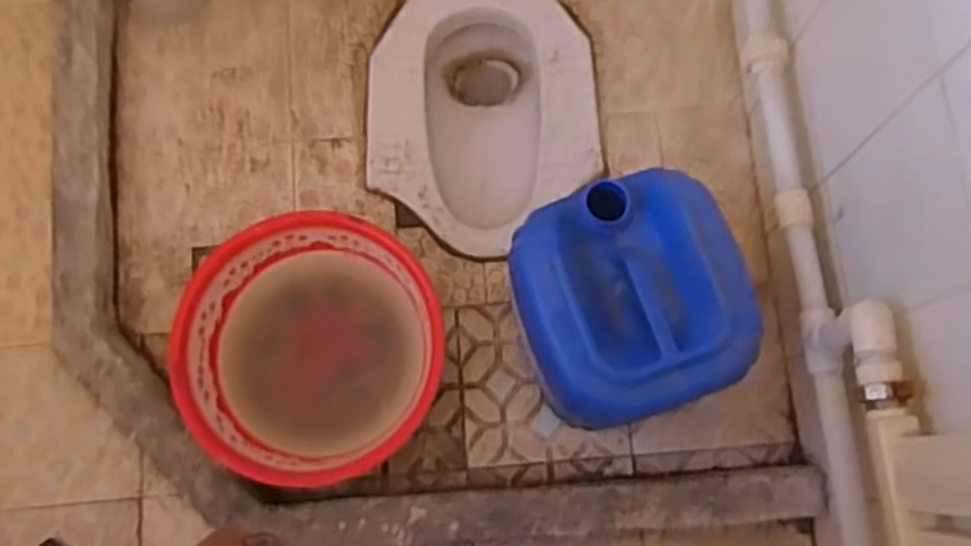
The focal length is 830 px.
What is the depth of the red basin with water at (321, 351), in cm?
121.2
